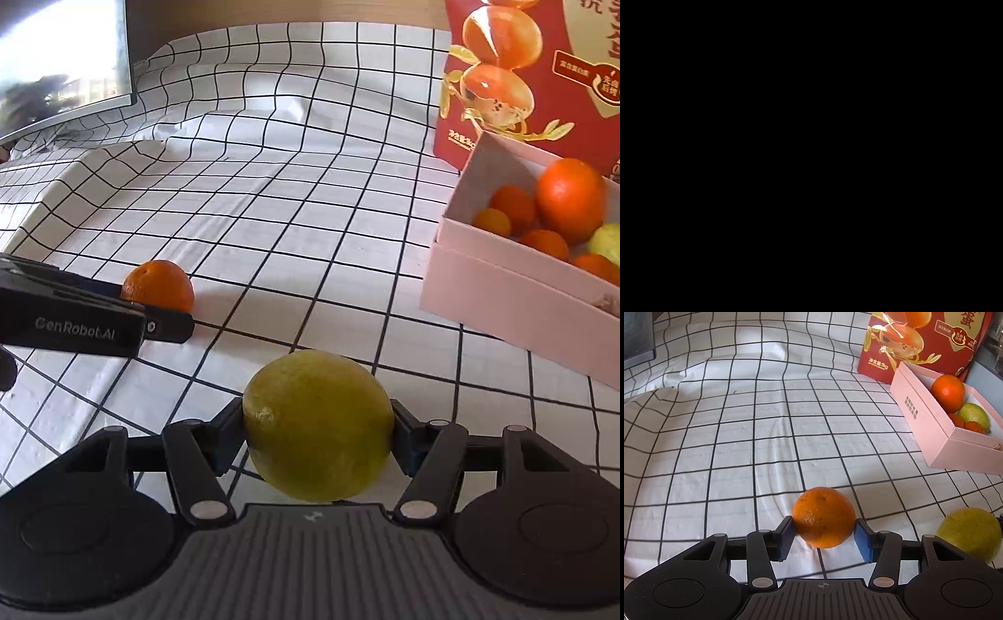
depth of the pink box near [932, 424]
Report lengths in centimeters.
22.4cm
is the orange near [823, 516] behind the white checked cloth near [740, 429] depth-wise
(Y/N)
N
What distance is the spot at [786, 334] from the camera at? Report lengths in centimeters.
31.2cm
Judging by depth only, is the spot at [905, 484] nearer to the viewer than the spot at [945, 577]? (Y/N)
N
Tell me the distance from the viewpoint to the spot at [828, 557]. Report lengths in centimeters.
15.1cm
what is distance of the spot at [661, 485] to the camera
Report lengths in centimeters.
17.4cm
